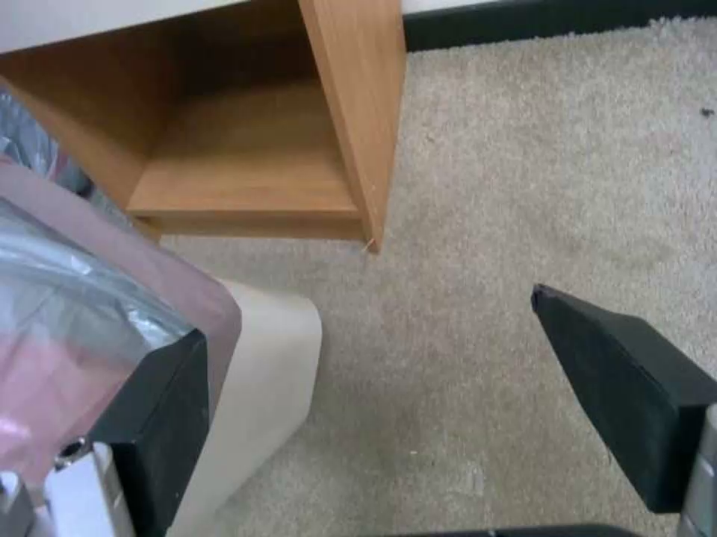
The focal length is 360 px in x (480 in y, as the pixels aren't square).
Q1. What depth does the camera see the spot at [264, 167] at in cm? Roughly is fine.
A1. 54 cm

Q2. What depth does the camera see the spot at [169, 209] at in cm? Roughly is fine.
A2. 55 cm

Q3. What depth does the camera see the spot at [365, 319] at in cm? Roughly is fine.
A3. 47 cm

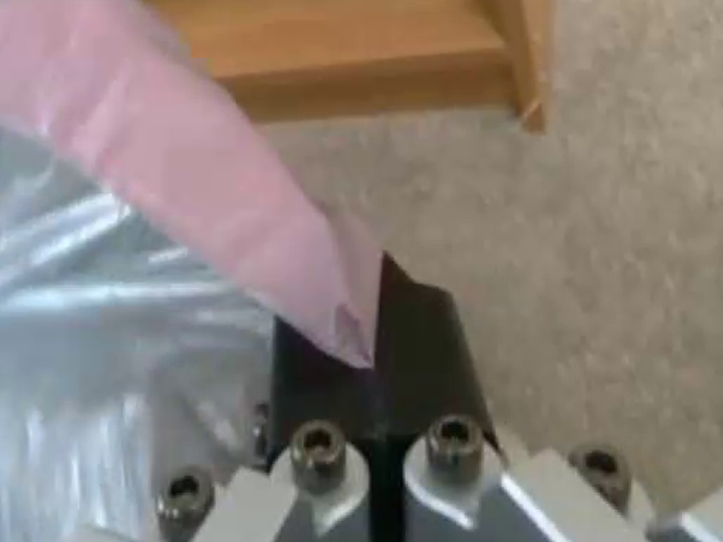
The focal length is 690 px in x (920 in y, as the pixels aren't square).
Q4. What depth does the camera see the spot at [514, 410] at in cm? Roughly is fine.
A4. 41 cm

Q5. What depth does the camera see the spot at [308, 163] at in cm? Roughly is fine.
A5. 52 cm

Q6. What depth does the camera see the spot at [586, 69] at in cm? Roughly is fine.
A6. 46 cm

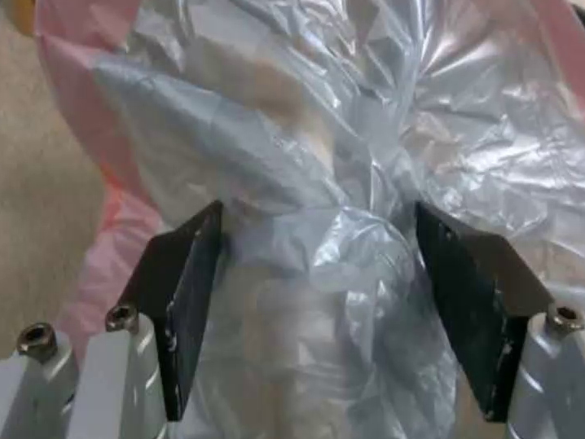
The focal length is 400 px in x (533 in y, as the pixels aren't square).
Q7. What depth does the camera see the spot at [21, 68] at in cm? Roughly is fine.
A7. 38 cm

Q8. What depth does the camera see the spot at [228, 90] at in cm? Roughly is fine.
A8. 12 cm

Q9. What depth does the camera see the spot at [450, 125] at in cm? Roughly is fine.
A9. 15 cm

